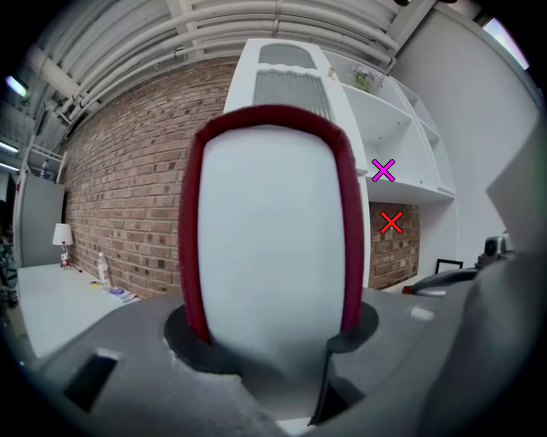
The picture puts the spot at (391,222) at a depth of 56.5 cm.
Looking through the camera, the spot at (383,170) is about 52.4 cm away.
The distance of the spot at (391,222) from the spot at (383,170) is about 28.5 cm.
